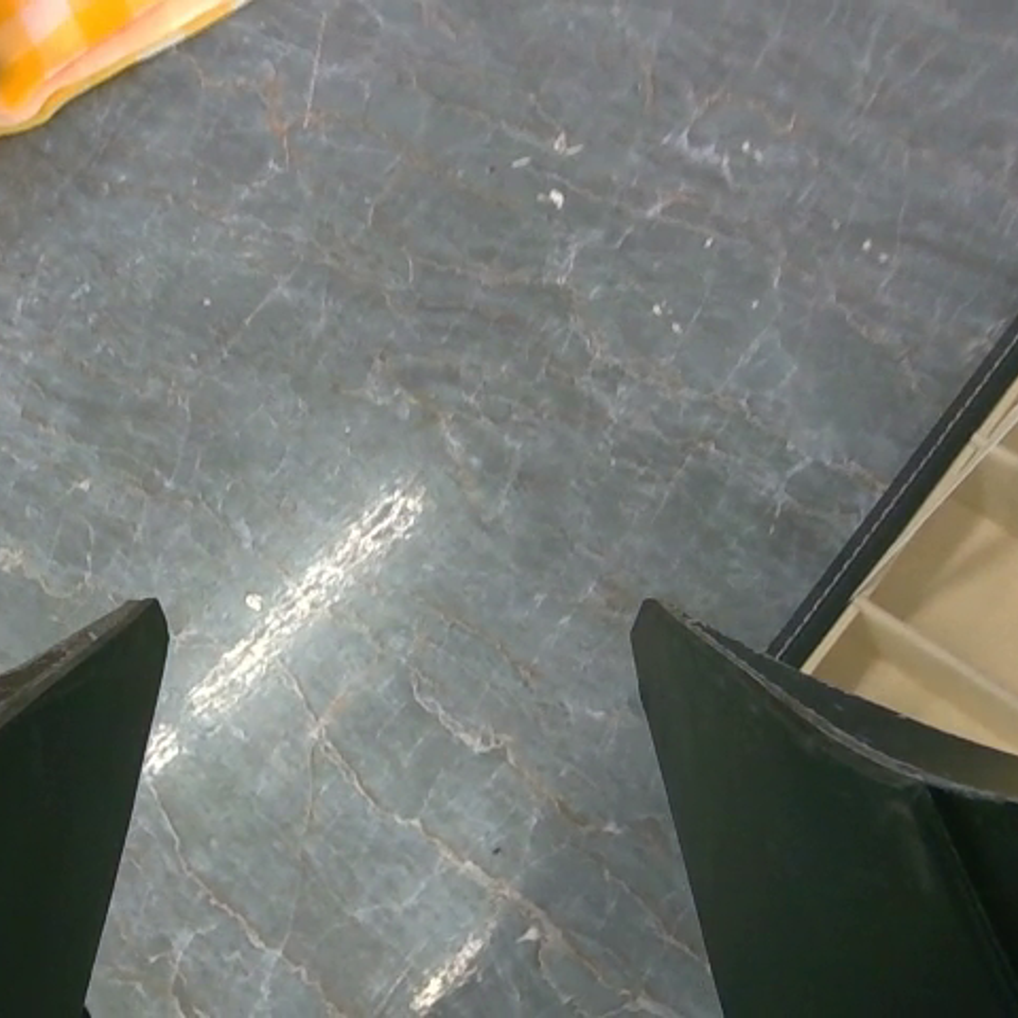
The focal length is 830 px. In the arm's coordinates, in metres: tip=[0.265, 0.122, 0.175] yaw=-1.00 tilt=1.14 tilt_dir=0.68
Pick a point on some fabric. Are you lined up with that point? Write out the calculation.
Fabric: at (47, 47)
Spot straight below the gripper: (504, 680)
Offset right in the image ≈ -0.219 m
Offset up in the image ≈ 0.316 m
Image right, in the arm's axes = (cos(yaw), sin(yaw)) = (cos(-1.00), sin(-1.00)) = (0.540, -0.841)
Image up, in the arm's axes = (-sin(yaw), cos(yaw)) = (0.841, 0.540)
Move = offset right × image right + offset up × image up = -0.219 × (0.540, -0.841) + 0.316 × (0.841, 0.540) = (0.147, 0.355) m
New position = tip + move = (0.265, 0.122) + (0.147, 0.355) = (0.412, 0.477) m
Length of the move = √(0.147² + 0.355²) = 0.384 m
Lined up (within 0.02 m)? 0.384 ≥ 0.02, so no
